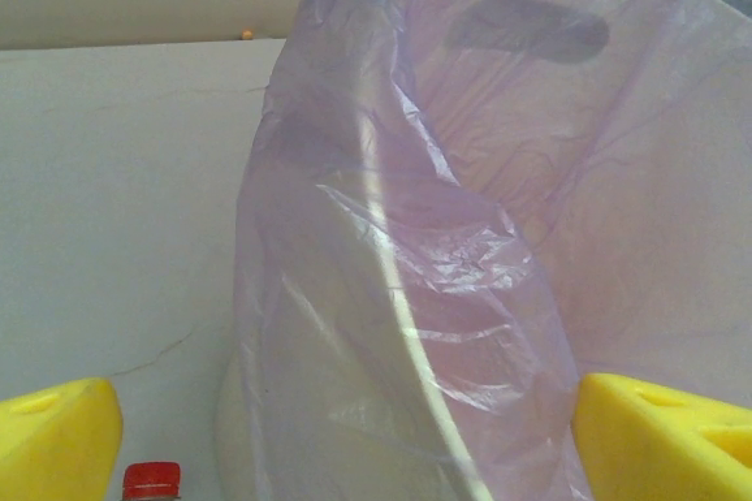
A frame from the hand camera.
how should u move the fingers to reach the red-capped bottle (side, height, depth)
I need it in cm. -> 10 centimetres left; 18 centimetres down; 12 centimetres forward
